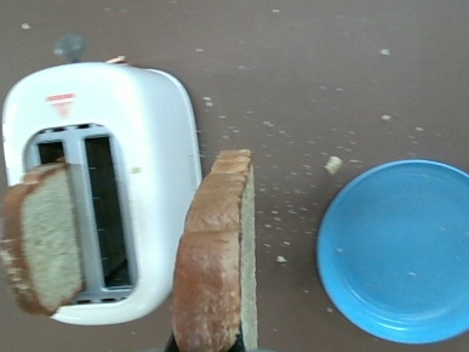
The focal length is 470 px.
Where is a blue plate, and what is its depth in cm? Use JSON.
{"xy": [417, 250], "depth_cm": 50.8}
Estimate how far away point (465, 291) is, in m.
0.499
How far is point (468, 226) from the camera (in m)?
0.495
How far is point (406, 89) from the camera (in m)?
0.499
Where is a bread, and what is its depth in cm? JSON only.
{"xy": [36, 244], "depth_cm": 33.5}
